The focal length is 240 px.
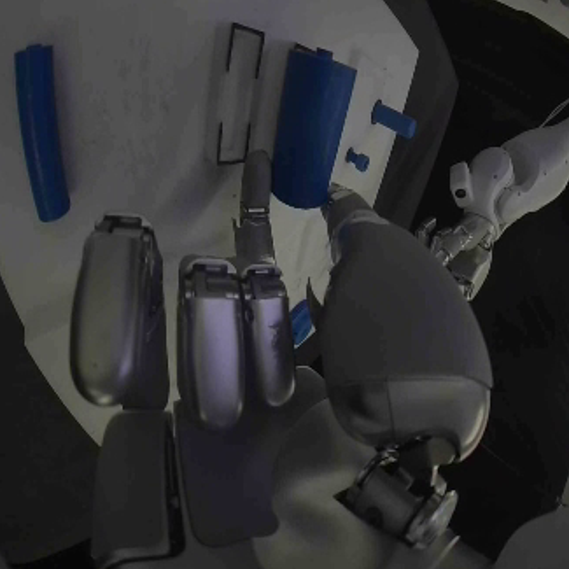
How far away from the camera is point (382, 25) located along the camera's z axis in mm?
147

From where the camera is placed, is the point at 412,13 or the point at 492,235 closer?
the point at 412,13

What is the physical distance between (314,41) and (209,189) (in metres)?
0.104

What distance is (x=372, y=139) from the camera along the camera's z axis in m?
0.221

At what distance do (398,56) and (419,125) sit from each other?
194 millimetres

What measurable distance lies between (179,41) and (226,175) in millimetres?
68

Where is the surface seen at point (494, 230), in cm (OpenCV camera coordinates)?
(36.0, -5.9, 30.2)

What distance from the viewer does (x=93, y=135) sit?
0.071m

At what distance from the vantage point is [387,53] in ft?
0.565

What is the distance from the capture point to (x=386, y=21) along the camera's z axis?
0.148 meters

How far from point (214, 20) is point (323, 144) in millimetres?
73

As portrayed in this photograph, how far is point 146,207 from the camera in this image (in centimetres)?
10.6

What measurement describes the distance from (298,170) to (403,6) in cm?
22.1

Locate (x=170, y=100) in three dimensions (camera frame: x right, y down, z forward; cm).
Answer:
(-5.4, -6.5, 8.7)

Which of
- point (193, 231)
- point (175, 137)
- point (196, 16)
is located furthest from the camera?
point (193, 231)

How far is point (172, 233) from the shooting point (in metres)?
0.126

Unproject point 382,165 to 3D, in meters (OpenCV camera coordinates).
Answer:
(0.133, -0.126, 0.283)

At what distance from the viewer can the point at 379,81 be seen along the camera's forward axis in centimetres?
17.5

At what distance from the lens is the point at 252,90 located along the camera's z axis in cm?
10.0

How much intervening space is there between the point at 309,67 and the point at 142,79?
0.247 feet

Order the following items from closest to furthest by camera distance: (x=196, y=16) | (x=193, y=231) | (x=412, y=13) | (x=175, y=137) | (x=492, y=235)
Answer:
(x=196, y=16) → (x=175, y=137) → (x=193, y=231) → (x=412, y=13) → (x=492, y=235)

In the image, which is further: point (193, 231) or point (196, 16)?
point (193, 231)

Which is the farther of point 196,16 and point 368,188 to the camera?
point 368,188
